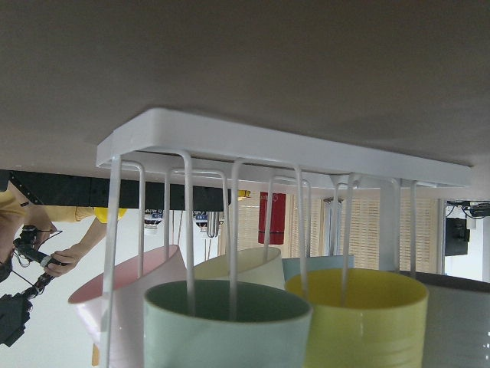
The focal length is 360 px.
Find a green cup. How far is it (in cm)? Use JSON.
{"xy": [229, 330], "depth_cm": 12.5}
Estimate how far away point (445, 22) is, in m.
0.065
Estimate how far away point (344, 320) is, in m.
0.159
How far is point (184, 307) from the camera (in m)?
0.175
